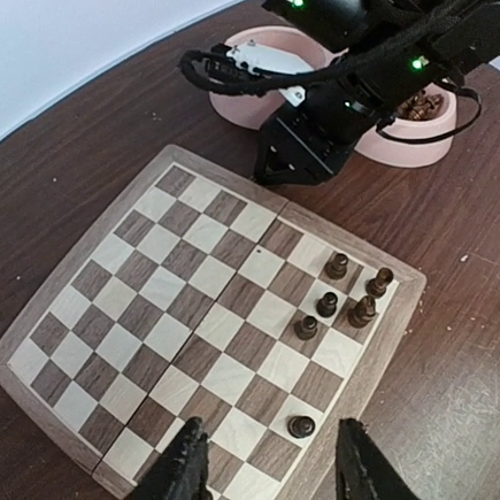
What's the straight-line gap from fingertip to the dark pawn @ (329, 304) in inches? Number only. 7.6
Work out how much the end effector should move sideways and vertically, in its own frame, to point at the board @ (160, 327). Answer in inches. 3.5 to the left, then 4.0 down
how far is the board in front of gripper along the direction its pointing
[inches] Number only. 6.8
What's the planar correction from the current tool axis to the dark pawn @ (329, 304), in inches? 1.6 to the right, then 3.0 down
